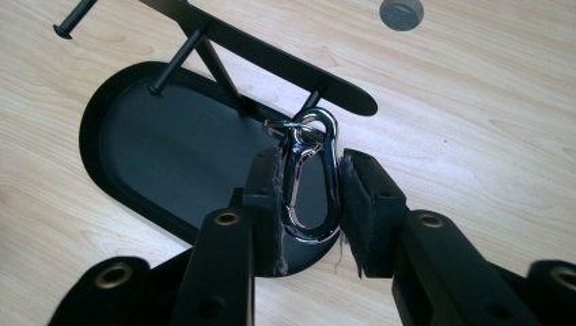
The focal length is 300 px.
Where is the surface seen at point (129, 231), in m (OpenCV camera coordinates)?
(-0.170, 0.074, 0.317)

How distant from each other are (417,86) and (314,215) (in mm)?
180

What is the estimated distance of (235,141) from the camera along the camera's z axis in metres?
0.323

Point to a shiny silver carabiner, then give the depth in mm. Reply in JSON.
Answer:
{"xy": [313, 179], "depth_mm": 309}

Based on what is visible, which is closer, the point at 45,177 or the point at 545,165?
the point at 545,165

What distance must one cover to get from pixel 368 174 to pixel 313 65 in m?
0.054

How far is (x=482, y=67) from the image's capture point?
31.9 cm

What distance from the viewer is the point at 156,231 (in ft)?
1.033

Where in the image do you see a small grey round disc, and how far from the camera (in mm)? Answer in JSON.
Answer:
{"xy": [402, 14], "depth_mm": 339}

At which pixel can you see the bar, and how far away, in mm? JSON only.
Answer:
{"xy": [272, 55], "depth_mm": 126}

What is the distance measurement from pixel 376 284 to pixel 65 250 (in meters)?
0.331

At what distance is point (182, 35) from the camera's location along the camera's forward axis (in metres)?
0.354

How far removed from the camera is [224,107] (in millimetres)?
330

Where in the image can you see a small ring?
[283,127]

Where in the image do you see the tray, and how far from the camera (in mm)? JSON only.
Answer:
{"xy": [170, 136], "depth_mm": 330}

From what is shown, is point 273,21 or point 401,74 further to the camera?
point 273,21

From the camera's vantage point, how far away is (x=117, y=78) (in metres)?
0.318

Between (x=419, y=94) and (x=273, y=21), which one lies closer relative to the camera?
(x=419, y=94)

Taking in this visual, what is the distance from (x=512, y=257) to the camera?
284 millimetres

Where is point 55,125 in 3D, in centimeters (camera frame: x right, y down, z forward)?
(-27.5, -4.4, 34.6)

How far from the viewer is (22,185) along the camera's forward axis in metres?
0.336
